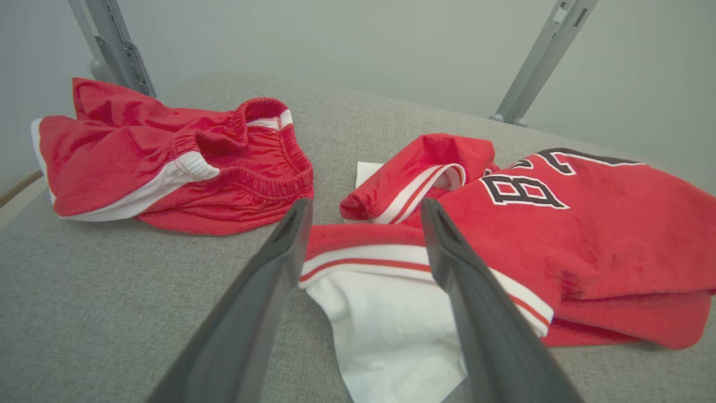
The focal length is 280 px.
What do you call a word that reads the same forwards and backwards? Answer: A palindrome
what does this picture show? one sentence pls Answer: A gripper's two fingers hover over rumpled red and white clothes on a grey surface.
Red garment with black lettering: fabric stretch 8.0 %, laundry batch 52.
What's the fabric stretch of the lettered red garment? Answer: Its fabric stretch is 8.0 %.
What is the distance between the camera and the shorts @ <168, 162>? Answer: 0.185m.
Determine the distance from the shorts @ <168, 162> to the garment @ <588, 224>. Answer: 0.297m.
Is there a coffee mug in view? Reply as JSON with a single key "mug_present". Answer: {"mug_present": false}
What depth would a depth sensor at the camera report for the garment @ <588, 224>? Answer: 0.189m.
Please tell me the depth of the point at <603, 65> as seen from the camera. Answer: 0.582m.
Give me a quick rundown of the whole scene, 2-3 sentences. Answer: Red and white clothing lies crumpled on a grey textured surface, with one piece on the left and a lettered red one on the right. Two dark gripper fingers reach in from the bottom, over some white fabric with red striped trim. Behind it all is a plain pale wall with metal supports at either side.
